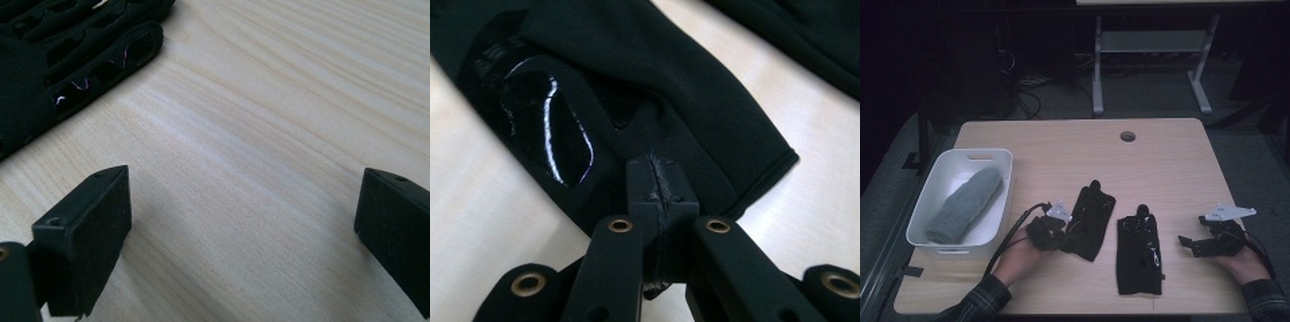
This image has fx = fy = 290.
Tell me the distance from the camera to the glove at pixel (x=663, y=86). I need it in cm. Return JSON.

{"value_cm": 11.7}

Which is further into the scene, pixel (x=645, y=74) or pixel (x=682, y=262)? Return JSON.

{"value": "pixel (x=645, y=74)"}

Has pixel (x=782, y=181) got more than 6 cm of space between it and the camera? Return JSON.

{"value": true}

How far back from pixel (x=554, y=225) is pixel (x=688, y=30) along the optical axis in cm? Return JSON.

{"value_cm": 4.7}

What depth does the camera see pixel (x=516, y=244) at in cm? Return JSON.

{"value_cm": 10.3}

